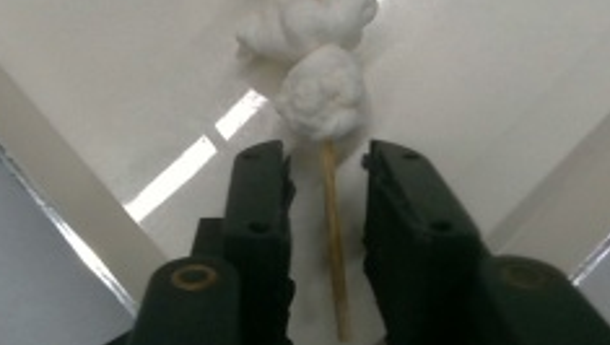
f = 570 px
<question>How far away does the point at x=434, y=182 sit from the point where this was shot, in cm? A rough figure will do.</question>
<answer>8</answer>
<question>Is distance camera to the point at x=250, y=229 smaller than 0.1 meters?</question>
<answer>Yes</answer>
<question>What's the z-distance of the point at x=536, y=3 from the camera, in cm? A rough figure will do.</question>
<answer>13</answer>
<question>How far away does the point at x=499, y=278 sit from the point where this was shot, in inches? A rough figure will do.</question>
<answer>3</answer>
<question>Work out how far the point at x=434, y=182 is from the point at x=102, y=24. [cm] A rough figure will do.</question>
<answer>8</answer>
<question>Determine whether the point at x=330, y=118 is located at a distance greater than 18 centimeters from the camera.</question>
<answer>No</answer>
